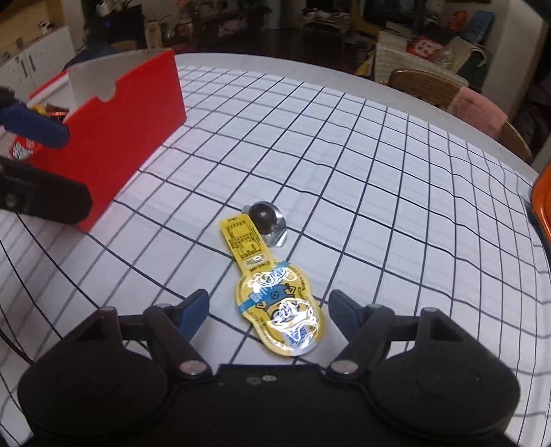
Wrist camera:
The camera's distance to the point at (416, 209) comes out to 22.9 cm.
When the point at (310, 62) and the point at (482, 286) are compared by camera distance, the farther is the point at (310, 62).
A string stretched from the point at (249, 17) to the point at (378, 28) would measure 203.2 cm.
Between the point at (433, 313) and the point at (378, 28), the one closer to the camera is the point at (433, 313).
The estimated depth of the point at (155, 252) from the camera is 19.8 cm.
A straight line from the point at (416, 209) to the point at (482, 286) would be 10.6 cm long.
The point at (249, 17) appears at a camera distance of 281.4 cm.
